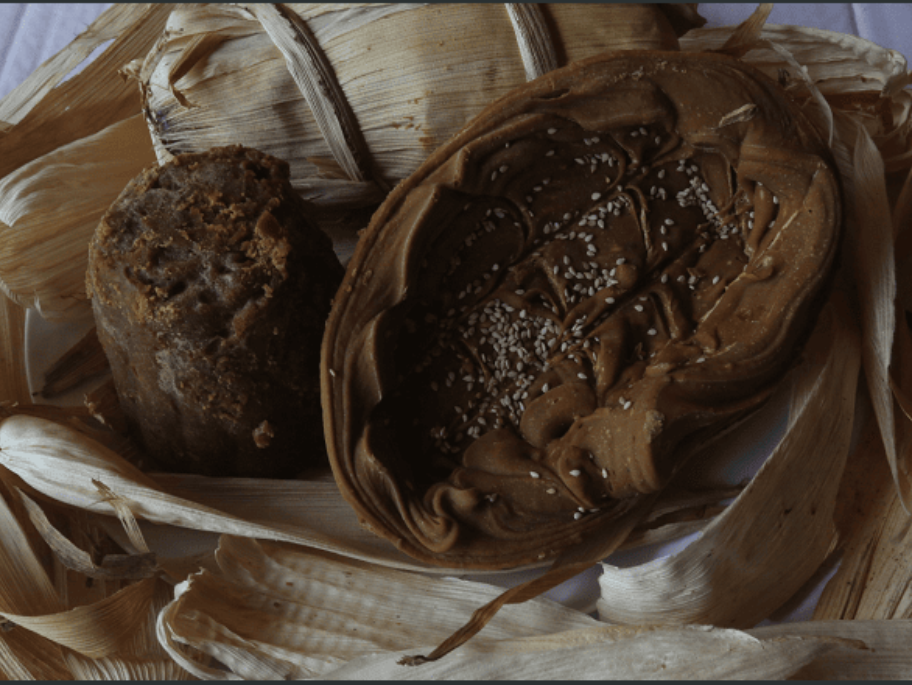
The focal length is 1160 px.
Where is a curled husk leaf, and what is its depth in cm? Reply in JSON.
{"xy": [836, 80], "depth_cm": 30.2}
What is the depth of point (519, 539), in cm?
25.3
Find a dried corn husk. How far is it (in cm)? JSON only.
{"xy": [545, 635], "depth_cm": 25.5}
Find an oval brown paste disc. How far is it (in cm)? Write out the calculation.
Location: (575, 305)
Edge pixels: (360, 516), (785, 95)
Size in pixels = √((785 - 360)² + (516 - 95)²) = 598 px
Physical size ≈ 13.1 cm
Distance from the camera = focal length · physical size / size in pixels = 1160 · 13.1 / 598 = 25.4 cm
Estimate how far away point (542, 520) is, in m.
0.253
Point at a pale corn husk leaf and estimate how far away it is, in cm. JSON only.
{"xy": [761, 653], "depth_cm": 24.1}
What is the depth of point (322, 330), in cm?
25.6
